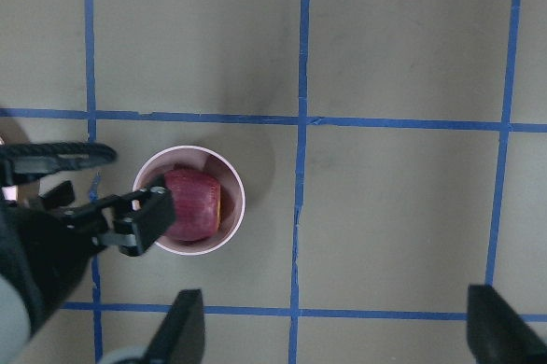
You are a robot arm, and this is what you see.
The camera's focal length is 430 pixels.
Question: What lateral offset do the fingertips have to make up to be aligned with the apple? Roughly is fine. Tell me briefly.
Answer: Taken left-right from the claw, the apple is located 124mm left.

Question: Would the bowl seen at [198, 158] remain out ahead of the end effector after it moves 100mm forward?
Answer: Yes.

Question: does the gripper need to shift left to line up with the bowl seen at [198, 158]
Answer: Yes.

